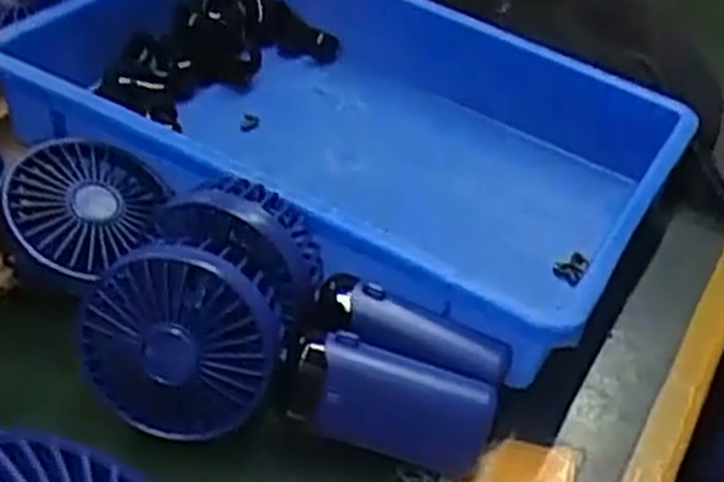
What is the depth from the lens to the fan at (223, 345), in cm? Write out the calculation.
Edge pixels: (79, 339), (498, 392)
True span across the line of sight ≈ 18.9 cm
Apparent span = √((498 − 79)² + (392 − 339)²) = 422 px
Focal length ≈ 930 px
Distance from the camera = focal length × true span / apparent span = 930 × 18.9 / 422 = 41.7 cm
